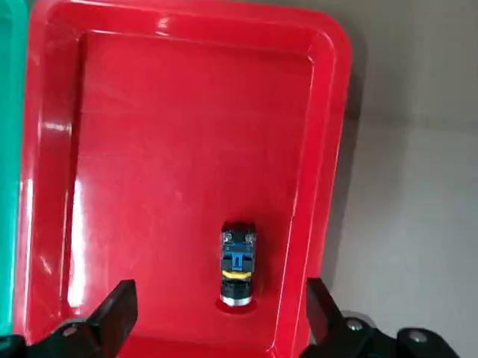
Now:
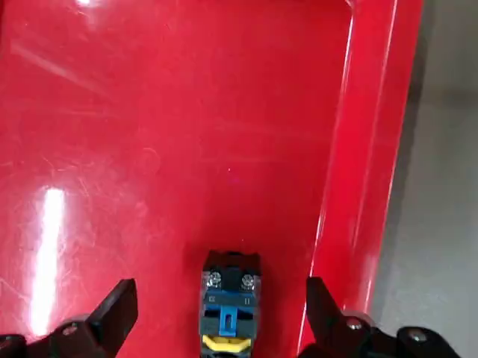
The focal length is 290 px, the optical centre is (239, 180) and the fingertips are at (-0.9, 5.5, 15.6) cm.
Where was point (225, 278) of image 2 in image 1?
[234, 236]
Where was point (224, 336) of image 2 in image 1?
[235, 270]
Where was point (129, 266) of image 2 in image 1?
[171, 233]
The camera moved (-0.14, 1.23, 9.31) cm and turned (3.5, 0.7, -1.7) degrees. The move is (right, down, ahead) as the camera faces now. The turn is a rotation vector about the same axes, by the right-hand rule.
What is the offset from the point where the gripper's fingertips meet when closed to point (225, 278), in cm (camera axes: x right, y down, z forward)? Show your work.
In image 1: (234, 236)
Lens distortion: small
Without the rotation = (234, 236) rotated by (-3.5, -0.7, 1.7) degrees = (228, 254)
Disparity in y = 254 − 278 = -24 px
Pixels from centre = 254 − 180 = 74 px
Depth = (focal length × move down − pixels from centre × move ahead) ÷ disparity = (290 × 1.23 − 74 × 9.31) ÷ (-24) = (356.7 − 688.94) ÷ (-24) = -332.24 ÷ (-24) = 13.8 cm
Right of the camera = (x − centre x) × depth ÷ focal length = (225 − 239) × 13.8 ÷ 290 = -0.7 cm
Down from the camera = (y − centre y) × depth ÷ focal length = (278 − 180) × 13.8 ÷ 290 = 4.7 cm
Offset = (right, down, depth) − fingertips = (-0.7, 4.7, 13.8) − (-0.9, 5.5, 15.6) = (0.2, -0.8, -1.8) cm
Would the fingertips close on that exact spot? yes
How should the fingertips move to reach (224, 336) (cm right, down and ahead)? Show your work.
In image 1: (235, 270)
Lens distortion: small
Without the rotation = (235, 270) rotated by (-3.5, -0.7, 1.7) degrees = (228, 290)
Disparity in y = 290 − 336 = -46 px
Pixels from centre = 290 − 180 = 110 px
Depth = (focal length × move down − pixels from centre × move ahead) ÷ disparity = (290 × 1.23 − 110 × 9.31) ÷ (-46) = (356.7 − 1024.1) ÷ (-46) = -667.4 ÷ (-46) = 14.5 cm
Right of the camera = (x − centre x) × depth ÷ focal length = (224 − 239) × 14.5 ÷ 290 = -0.8 cm
Down from the camera = (y − centre y) × depth ÷ focal length = (336 − 180) × 14.5 ÷ 290 = 7.8 cm
Offset = (right, down, depth) − fingertips = (-0.8, 7.8, 14.5) − (-0.9, 5.5, 15.6) = (0.1, 2.3, -1.1) cm
Would the fingertips close on that exact spot? no
